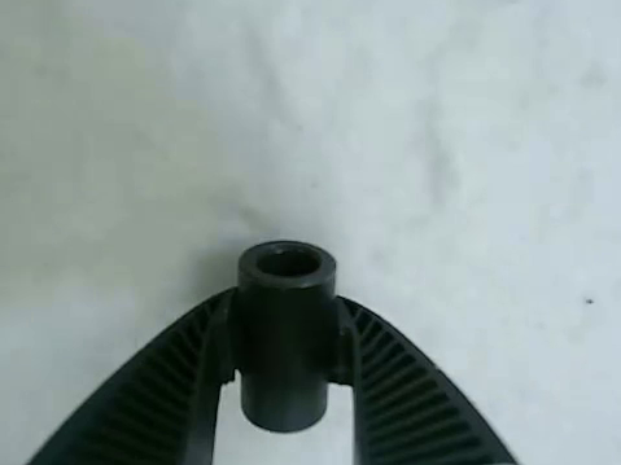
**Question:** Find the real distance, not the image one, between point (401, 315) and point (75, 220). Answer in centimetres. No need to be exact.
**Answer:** roughly 7 cm

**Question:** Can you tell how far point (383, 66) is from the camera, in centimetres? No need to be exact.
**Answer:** Roughly 12 cm.

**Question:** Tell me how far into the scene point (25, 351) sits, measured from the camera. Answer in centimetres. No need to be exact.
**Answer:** Close to 13 cm.

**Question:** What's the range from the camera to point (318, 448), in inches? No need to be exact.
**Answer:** That's 6 in.

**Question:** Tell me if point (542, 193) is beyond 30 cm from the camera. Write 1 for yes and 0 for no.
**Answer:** 0

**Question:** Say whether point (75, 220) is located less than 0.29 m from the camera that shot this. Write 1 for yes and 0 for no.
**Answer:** 1

